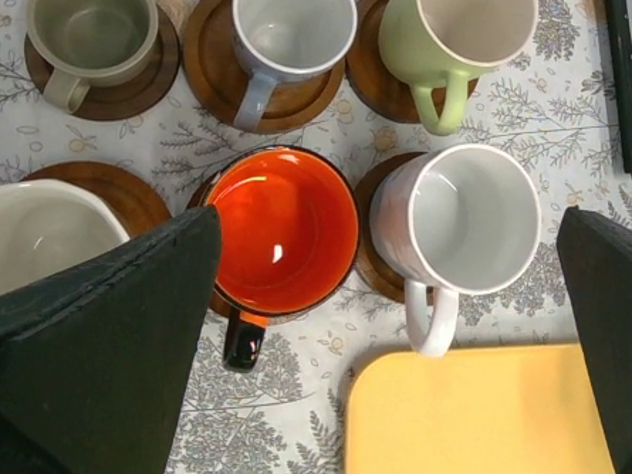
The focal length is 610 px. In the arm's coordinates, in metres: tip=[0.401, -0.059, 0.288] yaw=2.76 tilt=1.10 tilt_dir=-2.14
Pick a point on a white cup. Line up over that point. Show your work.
White cup: at (472, 220)
Spot straight below the gripper: (249, 249)
Error right in the image ≈ 0.154 m
Error up in the image ≈ 0.023 m
Image right, in the arm's axes = (cos(yaw), sin(yaw)) = (cos(2.76), sin(2.76)) = (-0.928, 0.372)
Image up, in the arm's axes = (-sin(yaw), cos(yaw)) = (-0.372, -0.928)
Move = error right × image right + error up × image up = 0.154 × (-0.928, 0.372) + 0.023 × (-0.372, -0.928) = (-0.151, 0.036) m
New position = tip + move = (0.401, -0.059) + (-0.151, 0.036) = (0.250, -0.023) m
Length of the move = √((-0.151)² + 0.036²) = 0.155 m
Lined up to begin with (within 0.02 m)? 0.155 ≥ 0.02, so no
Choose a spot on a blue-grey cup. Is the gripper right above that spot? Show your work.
Blue-grey cup: at (290, 17)
Spot straight below the gripper: (249, 249)
Error right in the image ≈ 0.015 m
Error up in the image ≈ 0.150 m
Image right, in the arm's axes = (cos(yaw), sin(yaw)) = (cos(2.76), sin(2.76)) = (-0.928, 0.372)
Image up, in the arm's axes = (-sin(yaw), cos(yaw)) = (-0.372, -0.928)
Move = error right × image right + error up × image up = 0.015 × (-0.928, 0.372) + 0.150 × (-0.372, -0.928) = (-0.070, -0.134) m
New position = tip + move = (0.401, -0.059) + (-0.070, -0.134) = (0.331, -0.193) m
Length of the move = √((-0.070)² + (-0.134)²) = 0.151 m
Lined up (within 0.02 m)? 0.151 ≥ 0.02, so no
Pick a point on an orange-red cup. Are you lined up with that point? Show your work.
Orange-red cup: at (280, 230)
Spot straight below the gripper: (249, 249)
Error right in the image ≈ 0.019 m
Error up in the image ≈ 0.013 m
Image right, in the arm's axes = (cos(yaw), sin(yaw)) = (cos(2.76), sin(2.76)) = (-0.928, 0.372)
Image up, in the arm's axes = (-sin(yaw), cos(yaw)) = (-0.372, -0.928)
Move = error right × image right + error up × image up = 0.019 × (-0.928, 0.372) + 0.013 × (-0.372, -0.928) = (-0.022, -0.005) m
New position = tip + move = (0.401, -0.059) + (-0.022, -0.005) = (0.379, -0.064) m
Length of the move = √((-0.022)² + (-0.005)²) = 0.023 m
Lined up (within 0.02 m)? 0.023 ≥ 0.02, so no
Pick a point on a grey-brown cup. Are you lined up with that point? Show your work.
Grey-brown cup: at (91, 17)
Spot straight below the gripper: (249, 249)
Error right in the image ≈ -0.104 m
Error up in the image ≈ 0.139 m
Image right, in the arm's axes = (cos(yaw), sin(yaw)) = (cos(2.76), sin(2.76)) = (-0.928, 0.372)
Image up, in the arm's axes = (-sin(yaw), cos(yaw)) = (-0.372, -0.928)
Move = error right × image right + error up × image up = -0.104 × (-0.928, 0.372) + 0.139 × (-0.372, -0.928) = (0.045, -0.168) m
New position = tip + move = (0.401, -0.059) + (0.045, -0.168) = (0.446, -0.227) m
Length of the move = √(0.045² + (-0.168)²) = 0.174 m
Lined up (within 0.02 m)? 0.174 ≥ 0.02, so no
